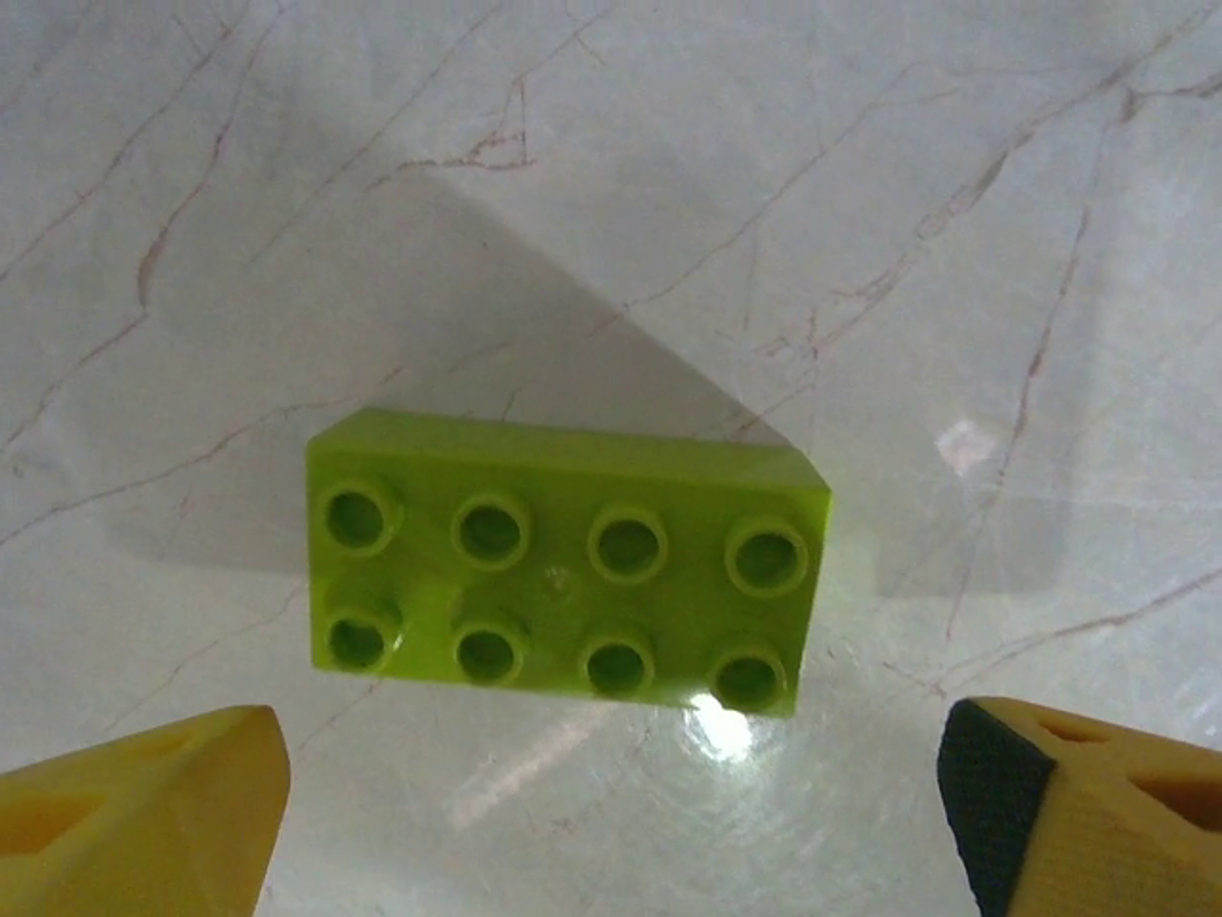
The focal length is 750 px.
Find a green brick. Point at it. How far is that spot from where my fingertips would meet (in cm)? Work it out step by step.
Where the fingertips would meet: at (614, 744), depth ≈ 9.3 cm
Green brick: at (562, 562), depth ≈ 9.1 cm
Forward = object depth - fingertip depth = 9.1 - 9.3 = -0.2 cm
Right of the fingertips ≈ -0.6 cm
Down from the fingertips ≈ -2.3 cm
Straight-line distance = √(forward² + right² + down²) = √((-0.2)² + (-0.6)² + (-2.3)²) = 2.4 cm
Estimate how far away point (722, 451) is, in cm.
10.2
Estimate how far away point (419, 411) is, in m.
0.108
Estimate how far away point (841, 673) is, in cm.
11.6
